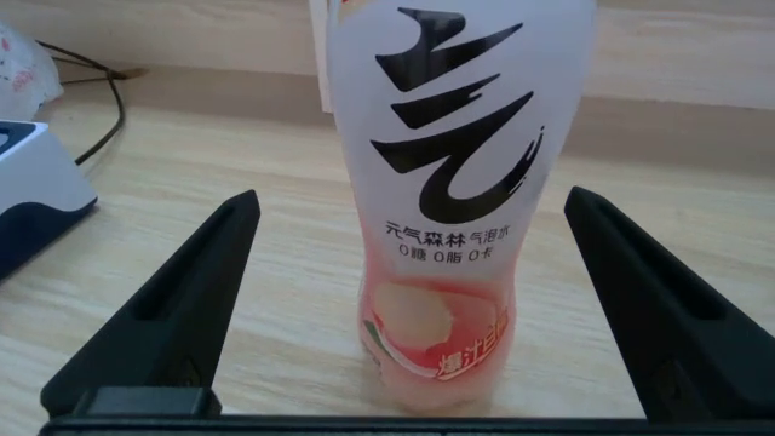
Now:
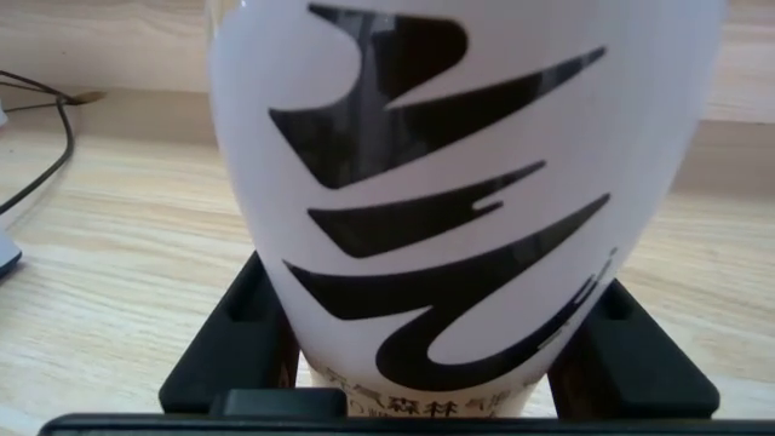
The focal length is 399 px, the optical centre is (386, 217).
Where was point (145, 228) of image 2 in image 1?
[196, 182]
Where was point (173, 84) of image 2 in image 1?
[209, 62]
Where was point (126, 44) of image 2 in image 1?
[168, 24]
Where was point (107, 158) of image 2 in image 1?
[155, 125]
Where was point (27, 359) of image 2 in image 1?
[114, 275]
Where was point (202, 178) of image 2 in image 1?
[241, 144]
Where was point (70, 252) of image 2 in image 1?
[135, 199]
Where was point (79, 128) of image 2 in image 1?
[127, 100]
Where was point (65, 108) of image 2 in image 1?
[115, 81]
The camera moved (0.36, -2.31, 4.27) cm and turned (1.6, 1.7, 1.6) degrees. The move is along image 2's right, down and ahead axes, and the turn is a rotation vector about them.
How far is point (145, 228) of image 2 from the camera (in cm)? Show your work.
In image 1: (196, 182)
Lens distortion: small
Corrected for the turn = (196, 182) rotated by (-1.6, -1.7, -1.6) degrees = (181, 198)
Disparity in x = 181 - 145 = 36 px
Pixels from centre = 181 - 386 = -205 px
Depth = (focal length * move right - pixels from centre * move ahead) / disparity = (399 * 0.36 - (-205) * 4.27) / 36 = (143.64 - (-875.35)) / 36 = 1018.99 / 36 = 28.3 cm
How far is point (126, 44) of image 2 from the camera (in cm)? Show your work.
In image 1: (168, 24)
Lens distortion: small
Corrected for the turn = (168, 24) rotated by (-1.6, -1.7, -1.6) degrees = (150, 41)
Disparity in x = 150 - 126 = 24 px
Pixels from centre = 150 - 386 = -236 px
Depth = (focal length * move right - pixels from centre * move ahead) / disparity = (399 * 0.36 - (-236) * 4.27) / 24 = (143.64 - (-1007.72)) / 24 = 1151.36 / 24 = 48.0 cm
